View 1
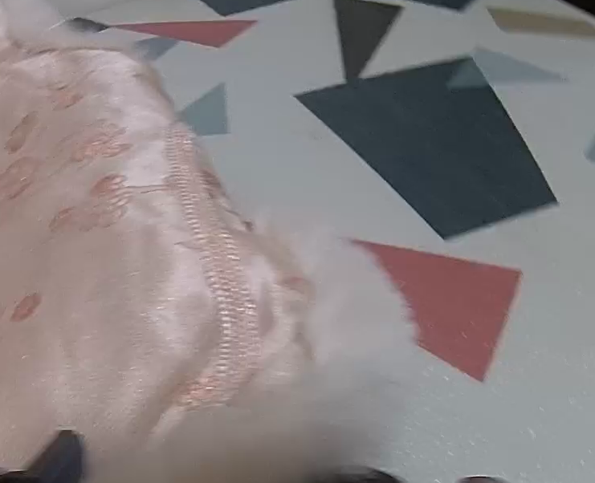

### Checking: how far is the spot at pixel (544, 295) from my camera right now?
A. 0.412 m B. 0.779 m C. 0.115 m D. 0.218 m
D

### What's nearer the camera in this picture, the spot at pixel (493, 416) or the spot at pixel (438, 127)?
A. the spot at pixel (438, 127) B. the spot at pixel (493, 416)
B

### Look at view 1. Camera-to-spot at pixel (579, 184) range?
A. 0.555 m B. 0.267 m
B

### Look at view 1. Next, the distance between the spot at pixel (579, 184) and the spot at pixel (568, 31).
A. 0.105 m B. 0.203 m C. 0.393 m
B

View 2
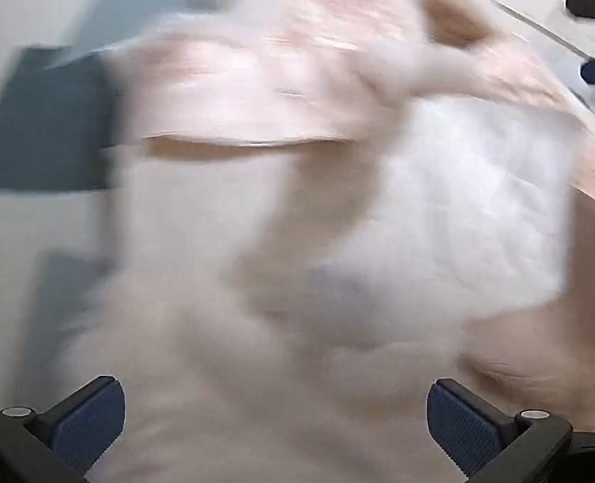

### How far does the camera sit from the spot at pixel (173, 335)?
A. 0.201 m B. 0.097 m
A

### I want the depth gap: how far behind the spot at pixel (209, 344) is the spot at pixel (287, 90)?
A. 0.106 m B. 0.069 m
A

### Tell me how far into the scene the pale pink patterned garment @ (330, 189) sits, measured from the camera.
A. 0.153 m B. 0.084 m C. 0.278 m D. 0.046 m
C

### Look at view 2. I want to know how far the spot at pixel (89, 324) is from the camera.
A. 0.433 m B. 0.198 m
B

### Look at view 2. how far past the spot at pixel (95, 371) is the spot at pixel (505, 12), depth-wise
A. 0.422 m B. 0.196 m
A

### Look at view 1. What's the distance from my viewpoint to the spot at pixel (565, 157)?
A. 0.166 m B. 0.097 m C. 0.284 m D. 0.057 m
C

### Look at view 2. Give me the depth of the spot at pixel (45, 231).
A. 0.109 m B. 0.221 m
B

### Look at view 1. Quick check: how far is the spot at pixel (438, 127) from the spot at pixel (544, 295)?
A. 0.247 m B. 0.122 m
B

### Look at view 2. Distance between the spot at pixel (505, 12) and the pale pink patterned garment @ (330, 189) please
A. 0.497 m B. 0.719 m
A

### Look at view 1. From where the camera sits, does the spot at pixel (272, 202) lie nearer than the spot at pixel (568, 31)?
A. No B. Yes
B

